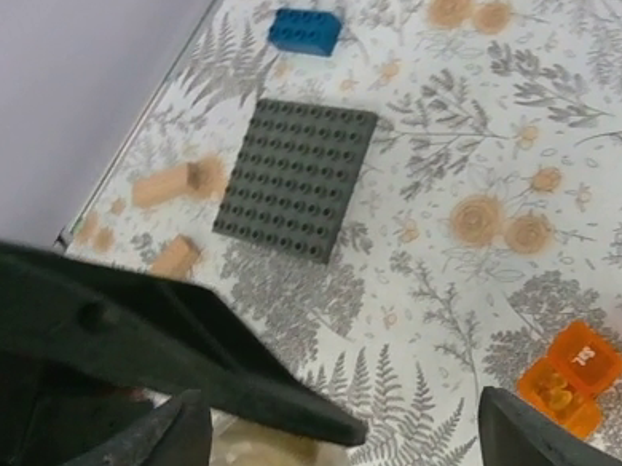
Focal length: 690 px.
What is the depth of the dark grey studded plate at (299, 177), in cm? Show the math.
Real size ≈ 12.6 cm
Edge pixels: (270, 247), (318, 106)
Size in pixels = √((318 − 270)² + (247 − 106)²) = 149 px
Distance from the camera = focal length × real size ÷ size in pixels = 690 × 12.6 ÷ 149 = 58.3 cm
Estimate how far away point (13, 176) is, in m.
0.75
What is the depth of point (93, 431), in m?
0.22
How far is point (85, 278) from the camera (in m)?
0.19
